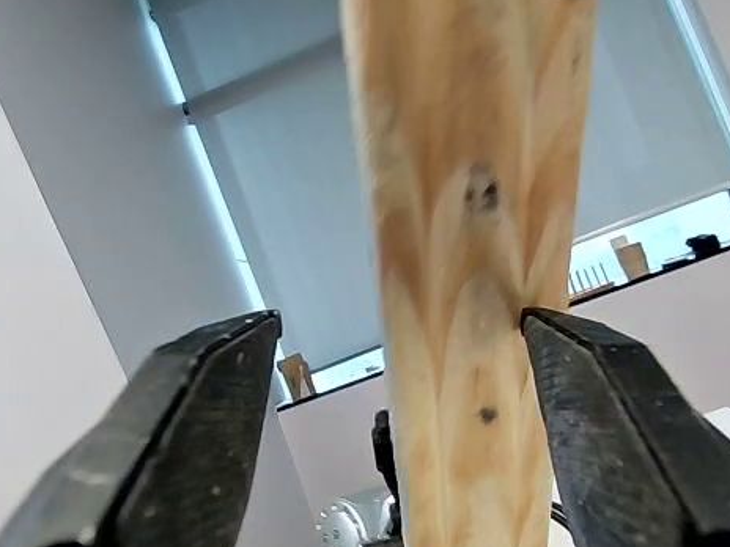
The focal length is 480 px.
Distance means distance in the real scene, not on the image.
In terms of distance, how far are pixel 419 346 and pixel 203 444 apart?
0.159ft

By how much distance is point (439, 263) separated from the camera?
0.096m

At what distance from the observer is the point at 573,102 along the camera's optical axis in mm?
98

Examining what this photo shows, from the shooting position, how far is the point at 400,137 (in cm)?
9.0

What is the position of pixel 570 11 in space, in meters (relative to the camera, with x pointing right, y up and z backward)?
(0.039, 0.050, -0.094)

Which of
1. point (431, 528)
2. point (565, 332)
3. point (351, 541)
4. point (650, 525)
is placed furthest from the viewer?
point (351, 541)

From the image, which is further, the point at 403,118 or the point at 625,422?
the point at 403,118

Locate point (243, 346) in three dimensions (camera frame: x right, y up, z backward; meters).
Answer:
(-0.020, -0.012, -0.081)

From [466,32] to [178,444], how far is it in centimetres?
8.2

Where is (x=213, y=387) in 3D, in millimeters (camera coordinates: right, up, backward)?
(-22, -17, -70)

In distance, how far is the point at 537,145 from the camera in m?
0.097

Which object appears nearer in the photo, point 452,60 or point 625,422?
point 625,422

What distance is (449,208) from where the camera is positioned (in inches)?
3.72

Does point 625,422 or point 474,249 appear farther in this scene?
point 474,249

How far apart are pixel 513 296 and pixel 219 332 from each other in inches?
2.37

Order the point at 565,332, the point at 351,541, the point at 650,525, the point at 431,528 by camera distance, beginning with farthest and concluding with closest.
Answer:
the point at 351,541, the point at 431,528, the point at 565,332, the point at 650,525

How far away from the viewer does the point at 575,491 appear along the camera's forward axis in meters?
0.071

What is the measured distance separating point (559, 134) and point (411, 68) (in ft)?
0.112

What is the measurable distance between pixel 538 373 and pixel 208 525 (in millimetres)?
61

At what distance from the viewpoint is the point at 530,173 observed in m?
0.098

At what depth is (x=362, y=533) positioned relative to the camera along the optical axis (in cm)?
31.4

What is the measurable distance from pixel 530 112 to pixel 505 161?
0.034 ft

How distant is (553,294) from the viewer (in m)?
0.104
